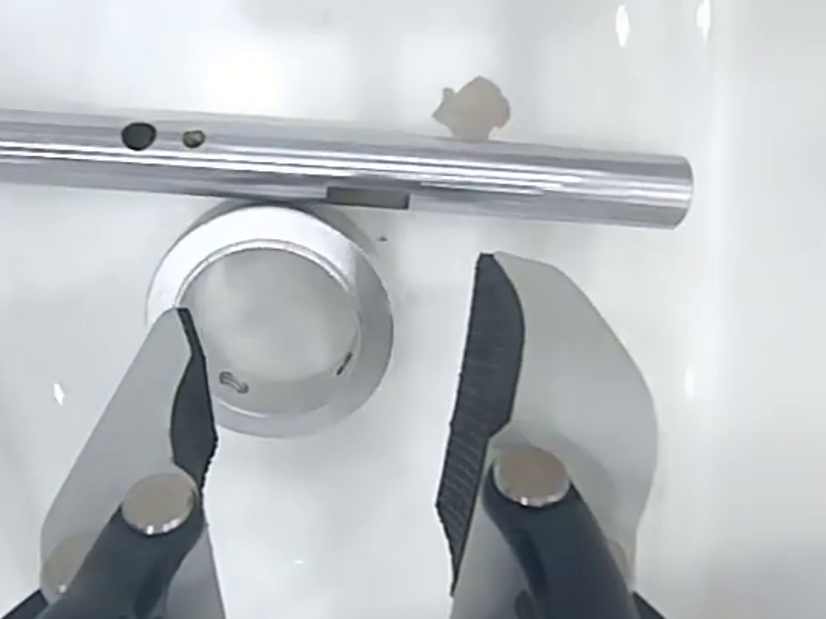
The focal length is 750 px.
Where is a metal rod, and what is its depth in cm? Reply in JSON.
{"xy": [278, 169], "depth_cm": 14.9}
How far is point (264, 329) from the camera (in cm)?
16.8
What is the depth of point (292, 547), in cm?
19.4
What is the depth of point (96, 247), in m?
0.16
